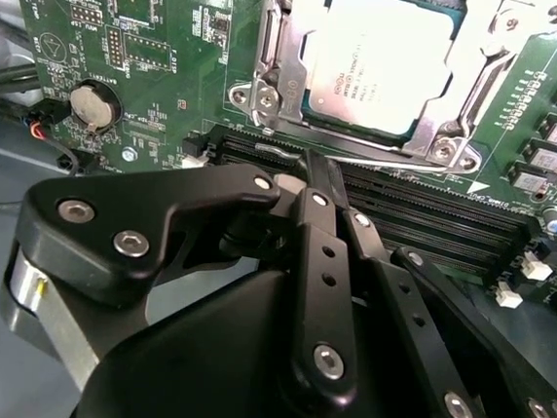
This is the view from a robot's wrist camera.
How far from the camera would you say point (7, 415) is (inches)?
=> 5
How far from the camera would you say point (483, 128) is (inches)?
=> 5
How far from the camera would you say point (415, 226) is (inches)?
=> 7
